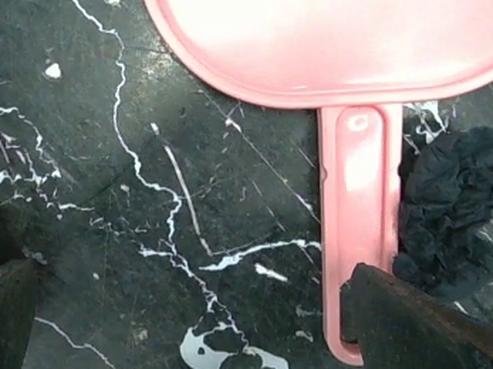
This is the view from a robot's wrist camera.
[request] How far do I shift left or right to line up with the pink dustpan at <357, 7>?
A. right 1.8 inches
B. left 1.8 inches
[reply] A
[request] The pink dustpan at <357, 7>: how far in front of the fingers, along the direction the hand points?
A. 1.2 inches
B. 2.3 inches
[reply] B
